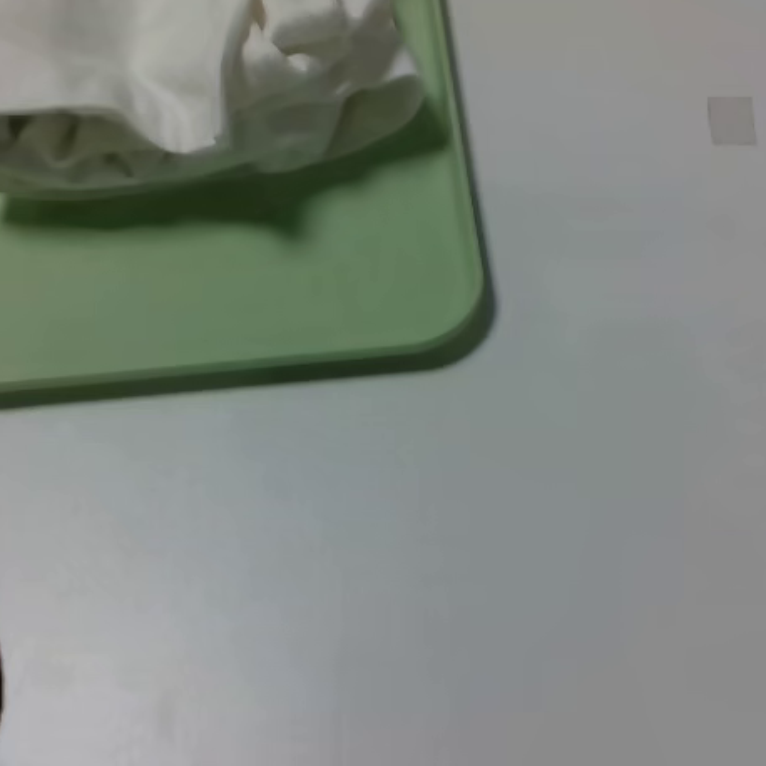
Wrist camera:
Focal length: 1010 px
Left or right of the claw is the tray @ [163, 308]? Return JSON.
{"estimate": "left"}
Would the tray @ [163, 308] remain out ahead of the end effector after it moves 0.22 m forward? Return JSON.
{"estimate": true}
